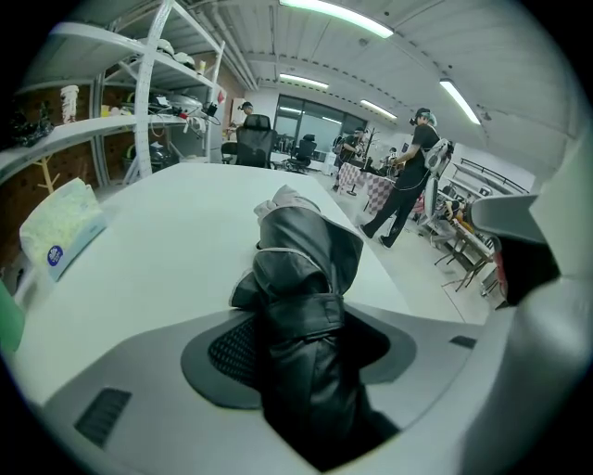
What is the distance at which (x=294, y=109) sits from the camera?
3949mm

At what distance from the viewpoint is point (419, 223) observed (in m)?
3.197

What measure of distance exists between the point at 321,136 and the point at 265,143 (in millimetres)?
4181

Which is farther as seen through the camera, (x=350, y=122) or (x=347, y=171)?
(x=350, y=122)

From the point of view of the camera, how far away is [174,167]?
41.2 centimetres

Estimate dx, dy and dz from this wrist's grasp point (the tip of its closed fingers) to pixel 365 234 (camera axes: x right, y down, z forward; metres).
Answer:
(0.946, -0.081, 1.780)

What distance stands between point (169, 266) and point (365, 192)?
196.9cm

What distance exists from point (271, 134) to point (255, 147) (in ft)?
0.828

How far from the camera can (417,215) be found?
336.2 centimetres

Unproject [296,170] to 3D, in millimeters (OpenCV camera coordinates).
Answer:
(-74, -1918, 3853)

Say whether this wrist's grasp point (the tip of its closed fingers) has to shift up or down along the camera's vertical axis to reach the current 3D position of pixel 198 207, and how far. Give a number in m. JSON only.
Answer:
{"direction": "up", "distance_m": 0.110}

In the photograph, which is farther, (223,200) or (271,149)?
(271,149)

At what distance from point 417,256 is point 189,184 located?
9.307 feet

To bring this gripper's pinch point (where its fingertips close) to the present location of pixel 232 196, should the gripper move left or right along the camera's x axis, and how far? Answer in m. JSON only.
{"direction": "left", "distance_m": 0.160}

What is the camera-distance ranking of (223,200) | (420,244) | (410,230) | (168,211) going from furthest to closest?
(410,230)
(420,244)
(223,200)
(168,211)

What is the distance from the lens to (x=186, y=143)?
1229 mm

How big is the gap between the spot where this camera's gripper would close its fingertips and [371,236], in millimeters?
2005

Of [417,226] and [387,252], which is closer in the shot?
[387,252]

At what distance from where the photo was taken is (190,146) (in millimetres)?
1258

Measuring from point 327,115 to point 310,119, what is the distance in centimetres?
63.9

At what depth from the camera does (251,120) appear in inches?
53.97

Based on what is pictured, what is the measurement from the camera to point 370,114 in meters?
3.735

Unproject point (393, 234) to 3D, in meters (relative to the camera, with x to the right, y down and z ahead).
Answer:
(1.262, -0.026, 1.666)

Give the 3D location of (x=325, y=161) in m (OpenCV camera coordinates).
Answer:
(1.040, -2.858, 4.975)

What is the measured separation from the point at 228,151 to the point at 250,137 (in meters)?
0.382

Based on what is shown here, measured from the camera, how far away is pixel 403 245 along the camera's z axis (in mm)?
2098

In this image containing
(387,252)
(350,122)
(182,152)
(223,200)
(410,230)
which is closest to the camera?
(223,200)
